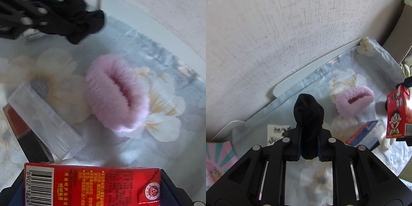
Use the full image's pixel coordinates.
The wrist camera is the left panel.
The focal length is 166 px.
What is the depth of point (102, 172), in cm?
8.9
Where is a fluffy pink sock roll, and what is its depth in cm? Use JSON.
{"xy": [116, 94], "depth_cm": 13.0}
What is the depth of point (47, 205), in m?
0.083
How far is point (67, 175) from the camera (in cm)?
8.9
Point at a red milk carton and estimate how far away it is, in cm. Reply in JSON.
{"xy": [92, 189], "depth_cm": 8.6}
